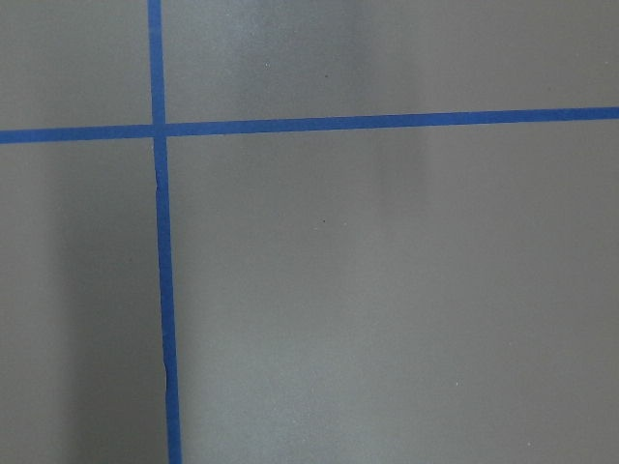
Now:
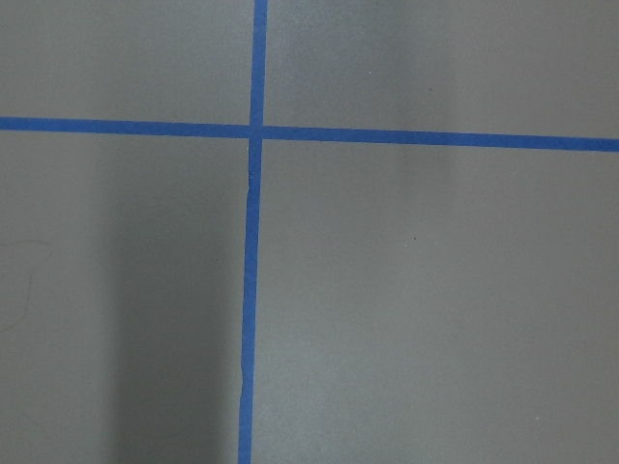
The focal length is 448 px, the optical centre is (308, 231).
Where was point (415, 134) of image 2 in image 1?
[316, 122]
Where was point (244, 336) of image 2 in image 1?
[164, 334]
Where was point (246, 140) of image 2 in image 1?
[148, 139]
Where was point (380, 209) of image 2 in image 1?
[289, 196]
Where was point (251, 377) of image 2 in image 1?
[175, 374]
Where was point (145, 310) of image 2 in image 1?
[60, 317]
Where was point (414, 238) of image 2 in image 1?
[324, 222]
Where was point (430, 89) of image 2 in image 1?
[327, 77]
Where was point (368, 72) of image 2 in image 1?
[266, 64]
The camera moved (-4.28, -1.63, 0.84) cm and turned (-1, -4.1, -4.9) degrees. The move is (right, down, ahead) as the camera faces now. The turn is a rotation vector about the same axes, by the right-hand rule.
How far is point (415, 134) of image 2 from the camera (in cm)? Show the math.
In image 1: (316, 122)
Lens distortion: small
With the camera's turn undone = (316, 122) rotated by (1, 4.1, 4.9) degrees = (358, 116)
Shift in x = 358 − 415 = -57 px
Pixels from centre = 358 − 308 = 50 px
Depth = (focal length × move right − pixels from centre × move ahead) / shift = (448 × (-4.28) − 50 × 0.84) / (-57) = (-1917.44 − 42) / (-57) = -1959.44 / (-57) = 34.4 cm
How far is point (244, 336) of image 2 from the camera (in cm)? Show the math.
In image 1: (164, 334)
Lens distortion: small
With the camera's turn undone = (164, 334) rotated by (1, 4.1, 4.9) degrees = (191, 313)
Shift in x = 191 − 244 = -53 px
Pixels from centre = 191 − 308 = -117 px
Depth = (focal length × move right − pixels from centre × move ahead) / shift = (448 × (-4.28) − (-117) × 0.84) / (-53) = (-1917.44 − (-98.28)) / (-53) = -1819.16 / (-53) = 34.3 cm
